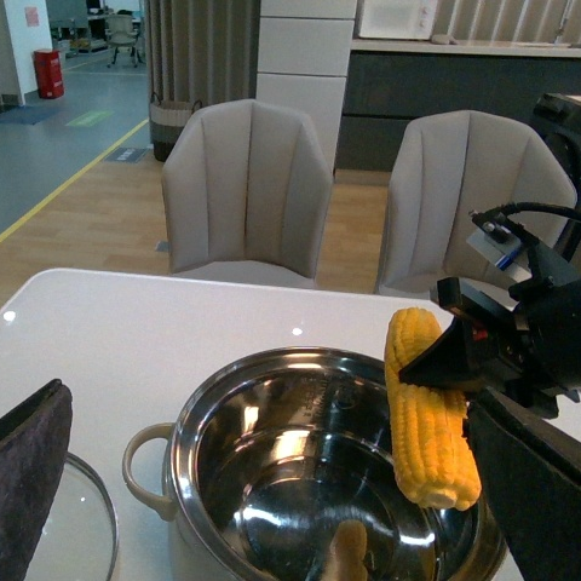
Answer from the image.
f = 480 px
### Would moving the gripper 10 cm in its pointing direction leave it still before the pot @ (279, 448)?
yes

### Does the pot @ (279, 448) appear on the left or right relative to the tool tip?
right

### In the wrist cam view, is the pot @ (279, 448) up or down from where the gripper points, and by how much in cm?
27.8 cm down

